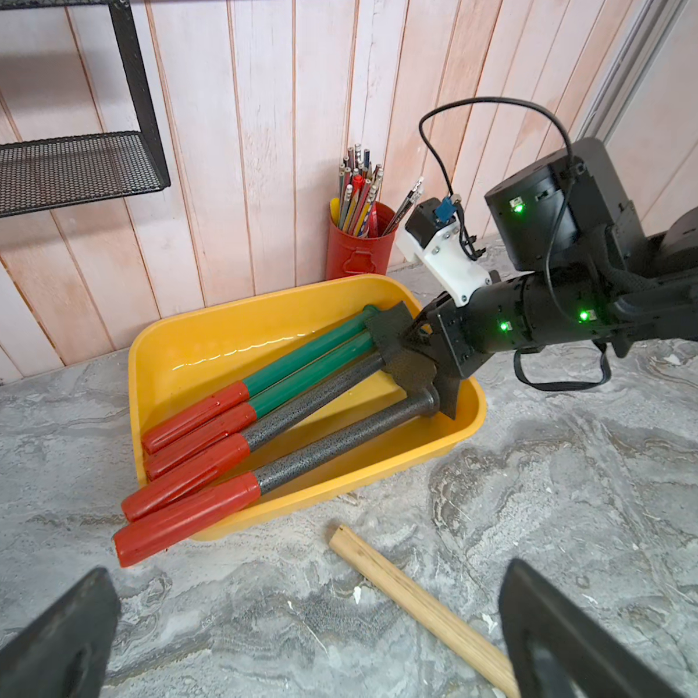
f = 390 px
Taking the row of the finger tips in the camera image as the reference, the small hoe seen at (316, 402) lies above it.
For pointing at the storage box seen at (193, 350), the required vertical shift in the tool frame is down.
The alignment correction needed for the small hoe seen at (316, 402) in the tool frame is 0.01 m to the right and 0.13 m down.
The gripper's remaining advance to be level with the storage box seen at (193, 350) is 0.38 m.
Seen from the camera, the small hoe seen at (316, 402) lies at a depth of 0.41 m.
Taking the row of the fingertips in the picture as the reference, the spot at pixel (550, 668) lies below it.
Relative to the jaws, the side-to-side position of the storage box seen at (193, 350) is 0.14 m to the left.
